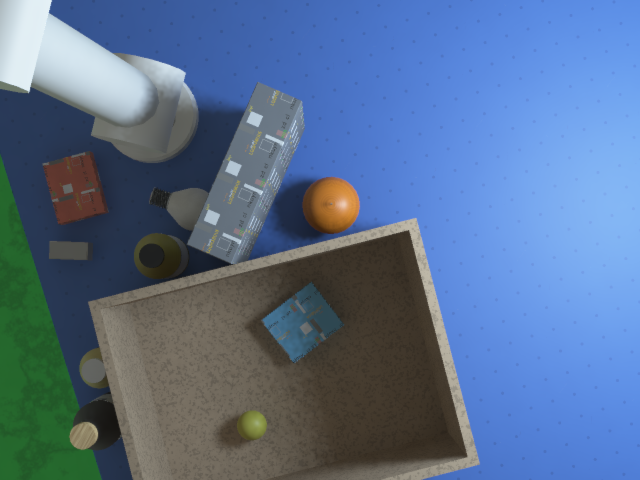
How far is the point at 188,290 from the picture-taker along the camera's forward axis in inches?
65.34

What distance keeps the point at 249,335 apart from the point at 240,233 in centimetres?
30.7

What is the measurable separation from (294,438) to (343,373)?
110mm

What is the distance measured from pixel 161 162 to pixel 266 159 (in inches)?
12.66

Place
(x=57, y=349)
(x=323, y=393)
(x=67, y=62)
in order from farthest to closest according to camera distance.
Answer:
(x=57, y=349) → (x=323, y=393) → (x=67, y=62)

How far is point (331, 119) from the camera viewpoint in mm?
1668

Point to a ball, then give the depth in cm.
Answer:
[251,425], 161.6 cm

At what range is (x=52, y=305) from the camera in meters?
1.662

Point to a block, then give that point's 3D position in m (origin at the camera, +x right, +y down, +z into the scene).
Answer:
(71, 250), at (-0.330, 0.014, 1.626)

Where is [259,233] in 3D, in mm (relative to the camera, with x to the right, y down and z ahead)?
(-82, -9, 1665)

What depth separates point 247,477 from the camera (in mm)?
1654

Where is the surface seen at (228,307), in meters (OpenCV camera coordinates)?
(-0.124, 0.092, 1.659)

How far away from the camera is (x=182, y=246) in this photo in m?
1.605

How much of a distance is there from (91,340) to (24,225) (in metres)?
0.181

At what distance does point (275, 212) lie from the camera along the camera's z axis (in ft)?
5.463

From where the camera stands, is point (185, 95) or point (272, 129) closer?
point (272, 129)

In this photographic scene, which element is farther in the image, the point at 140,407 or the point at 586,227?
the point at 586,227

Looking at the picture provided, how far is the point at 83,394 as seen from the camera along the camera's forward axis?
1659 millimetres

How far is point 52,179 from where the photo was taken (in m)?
1.638
